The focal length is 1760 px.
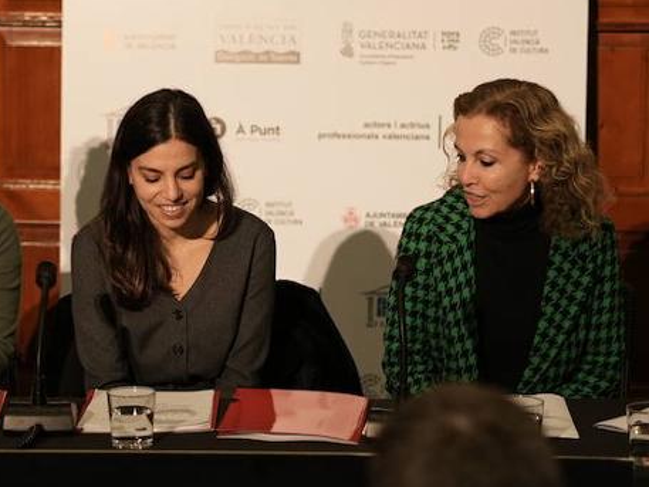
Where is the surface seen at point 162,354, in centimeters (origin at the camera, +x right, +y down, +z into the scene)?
(-33, 23, 358)

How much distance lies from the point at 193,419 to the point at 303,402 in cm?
20

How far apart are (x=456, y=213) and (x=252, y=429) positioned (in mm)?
1041

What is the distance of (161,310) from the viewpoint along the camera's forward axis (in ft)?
11.8

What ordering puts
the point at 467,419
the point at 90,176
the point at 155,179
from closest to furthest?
the point at 467,419, the point at 155,179, the point at 90,176

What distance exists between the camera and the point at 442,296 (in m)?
3.71

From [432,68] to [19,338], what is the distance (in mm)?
1389

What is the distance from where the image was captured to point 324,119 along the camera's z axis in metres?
4.83

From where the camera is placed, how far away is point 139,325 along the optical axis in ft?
11.8

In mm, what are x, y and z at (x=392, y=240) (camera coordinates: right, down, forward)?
(186, -8, 4830)

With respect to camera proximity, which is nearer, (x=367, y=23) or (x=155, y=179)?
(x=155, y=179)

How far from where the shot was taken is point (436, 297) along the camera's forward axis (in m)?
3.71

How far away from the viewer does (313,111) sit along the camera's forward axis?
4.83m

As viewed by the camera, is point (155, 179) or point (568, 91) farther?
point (568, 91)

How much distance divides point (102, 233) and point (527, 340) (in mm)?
922

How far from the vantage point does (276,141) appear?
15.9 ft

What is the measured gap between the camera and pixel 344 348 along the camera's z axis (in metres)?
3.89

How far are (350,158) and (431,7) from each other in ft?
1.52

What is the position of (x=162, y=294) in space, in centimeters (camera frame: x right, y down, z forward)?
(-33, 10, 360)

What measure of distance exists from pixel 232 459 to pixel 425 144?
2.39 metres

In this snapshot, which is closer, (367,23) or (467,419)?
(467,419)

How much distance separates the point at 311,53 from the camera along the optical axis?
4.83 metres

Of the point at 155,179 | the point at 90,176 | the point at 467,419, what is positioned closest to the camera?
the point at 467,419
